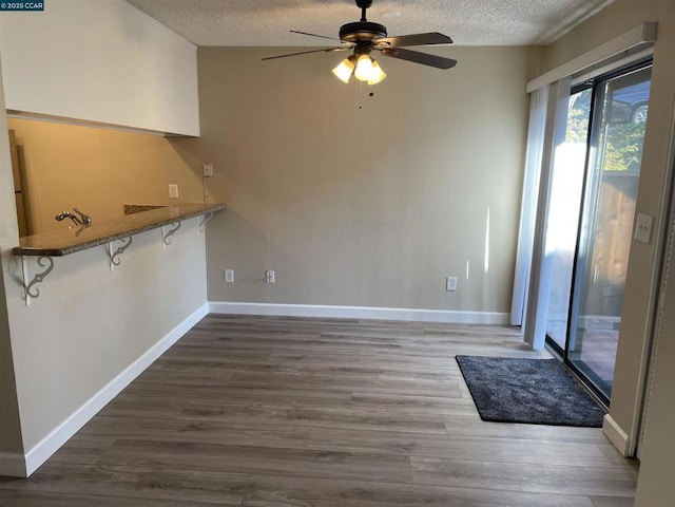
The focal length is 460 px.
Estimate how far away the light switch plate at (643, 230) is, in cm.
227.7
